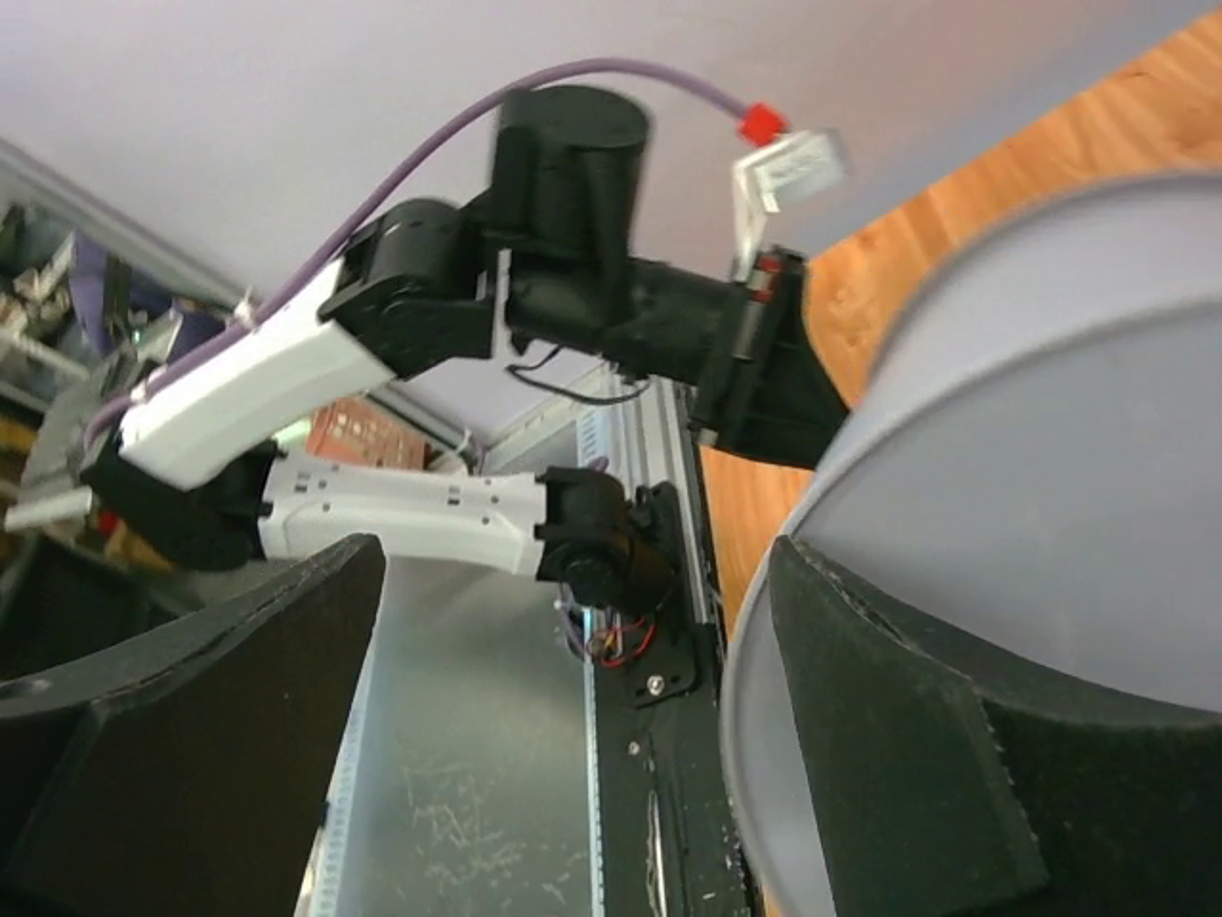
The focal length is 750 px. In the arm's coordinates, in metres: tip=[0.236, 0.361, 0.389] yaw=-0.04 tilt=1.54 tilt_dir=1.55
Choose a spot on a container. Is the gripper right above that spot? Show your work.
Container: at (1032, 499)
Spot straight below the gripper: (1052, 846)
Offset right in the picture: about 0.077 m, ignoring height (the point only appears left of the landing spot because of the viewpoint)
Offset up in the picture: about -0.008 m, ignoring height (the point only appears above the landing spot because of the viewpoint)
Picture right, in the arm's axes = (cos(yaw), sin(yaw)) = (cos(-0.04), sin(-0.04)) = (0.999, -0.040)
Picture up, in the arm's axes = (-sin(yaw), cos(yaw)) = (0.040, 0.999)
Move = offset right * picture right + offset up * picture up = 0.077 * (0.999, -0.040) + (-0.008) * (0.040, 0.999) = (0.077, -0.011) m
Goal = tip + move = (0.236, 0.361) + (0.077, -0.011) = (0.313, 0.350) m
Length of the move = sqrt(0.077^2 + (-0.011)^2) = 0.078 m
Lined up (within 0.02 m)? 0.078 >= 0.02, so no
